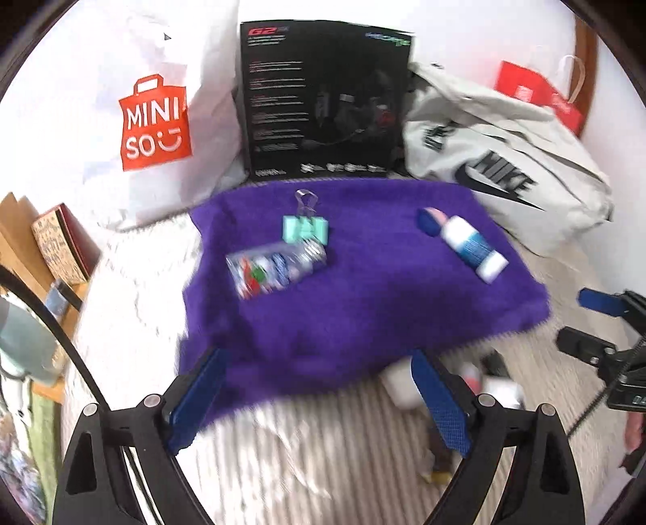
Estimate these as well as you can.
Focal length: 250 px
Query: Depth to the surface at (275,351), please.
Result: 7.3 inches
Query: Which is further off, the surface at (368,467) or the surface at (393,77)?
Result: The surface at (393,77)
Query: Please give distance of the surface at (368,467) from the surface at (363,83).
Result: 15.4 inches
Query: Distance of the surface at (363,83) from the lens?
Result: 9.2 inches
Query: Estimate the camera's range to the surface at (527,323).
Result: 7.4 inches
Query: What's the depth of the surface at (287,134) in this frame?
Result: 11.1 inches
